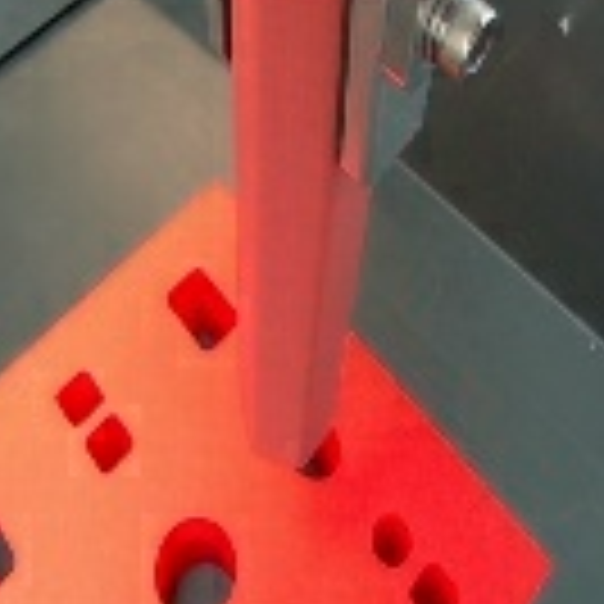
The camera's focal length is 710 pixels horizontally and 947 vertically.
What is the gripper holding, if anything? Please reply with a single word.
Bar

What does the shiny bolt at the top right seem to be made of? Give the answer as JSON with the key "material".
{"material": "metal"}

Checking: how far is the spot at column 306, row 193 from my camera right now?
152mm

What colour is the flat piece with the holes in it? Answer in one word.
Red

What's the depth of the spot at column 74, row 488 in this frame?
328mm

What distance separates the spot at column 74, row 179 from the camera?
464mm

